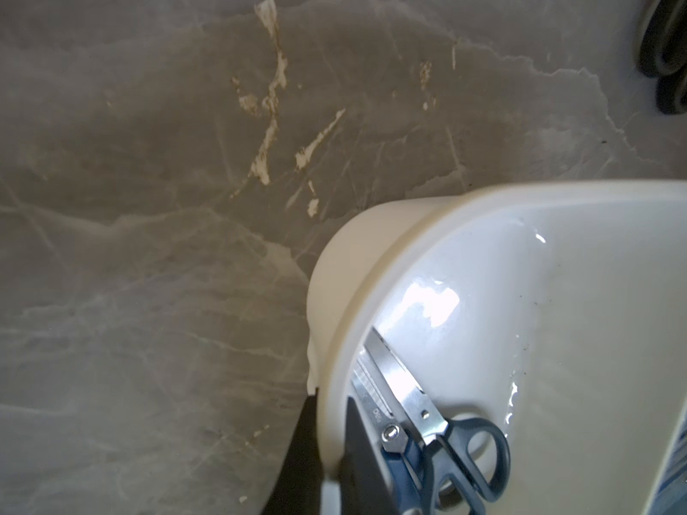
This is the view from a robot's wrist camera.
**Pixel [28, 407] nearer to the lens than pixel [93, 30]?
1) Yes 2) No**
2

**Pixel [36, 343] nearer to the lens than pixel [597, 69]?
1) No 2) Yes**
2

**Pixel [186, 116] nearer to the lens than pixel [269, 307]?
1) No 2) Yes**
2

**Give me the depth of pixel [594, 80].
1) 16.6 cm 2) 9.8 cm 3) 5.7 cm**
1

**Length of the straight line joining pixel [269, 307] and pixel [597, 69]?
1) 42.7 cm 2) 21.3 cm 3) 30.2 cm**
2

